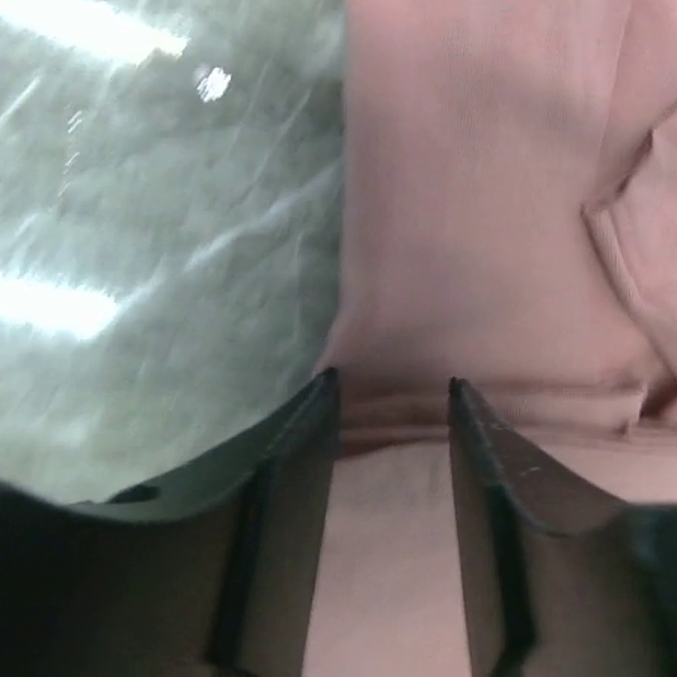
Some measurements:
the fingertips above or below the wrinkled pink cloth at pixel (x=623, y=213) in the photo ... below
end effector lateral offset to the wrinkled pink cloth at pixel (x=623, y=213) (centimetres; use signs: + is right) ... 6.0
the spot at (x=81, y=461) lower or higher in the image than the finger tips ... lower
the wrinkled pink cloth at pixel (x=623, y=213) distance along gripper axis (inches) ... 1.6
